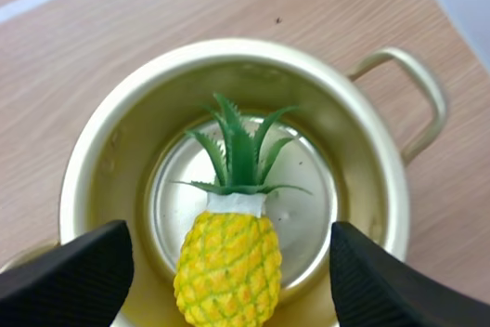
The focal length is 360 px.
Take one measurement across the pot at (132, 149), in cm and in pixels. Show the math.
True size ~ 16.4 cm
Edge pixels: (60, 198), (408, 198)
Size in pixels = 408 - 60 = 348 px
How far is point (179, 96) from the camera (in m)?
0.205
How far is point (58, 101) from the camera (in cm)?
25.6
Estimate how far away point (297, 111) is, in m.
0.223
